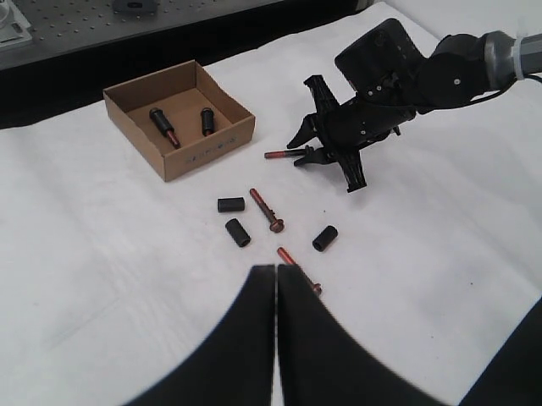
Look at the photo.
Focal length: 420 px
please estimate depth for the spot at pixel <428, 70>
Use inches. Leave out the unit.
16

Next: the spot at pixel <348, 386> or the spot at pixel <304, 200>, which is closer to the camera?
spot at pixel <348, 386>

If you measured straight from the spot at pixel <273, 57> to the spot at pixel <180, 57> with a ruler, what would you get? Use inches. Leave out the unit.
6

